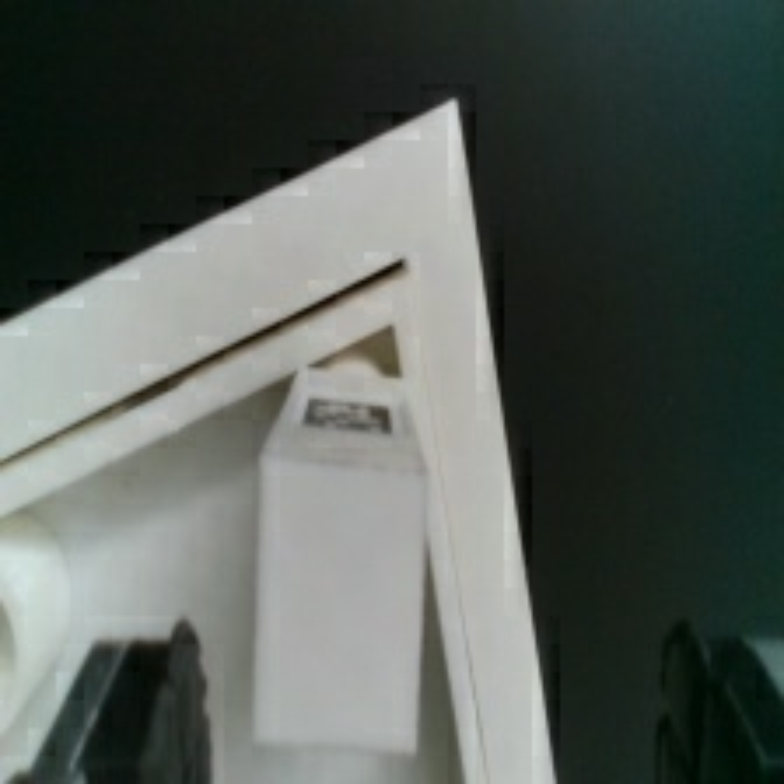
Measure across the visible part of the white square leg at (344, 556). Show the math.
True size ≈ 2.9 cm
Edge pixels: (260, 554), (425, 559)
Size in the image = √((425 - 260)² + (559 - 554)²) = 165 px
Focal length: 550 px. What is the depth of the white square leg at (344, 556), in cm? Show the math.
Distance from the camera = focal length · true size / size in the image = 550 · 2.9 / 165 = 9.7 cm
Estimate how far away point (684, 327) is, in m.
0.19
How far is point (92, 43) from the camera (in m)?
0.17
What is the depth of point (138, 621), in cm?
19.0
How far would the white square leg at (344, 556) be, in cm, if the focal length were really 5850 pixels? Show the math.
Distance from the camera = focal length · true size / size in the image = 5850 · 2.9 / 165 = 102.8 cm
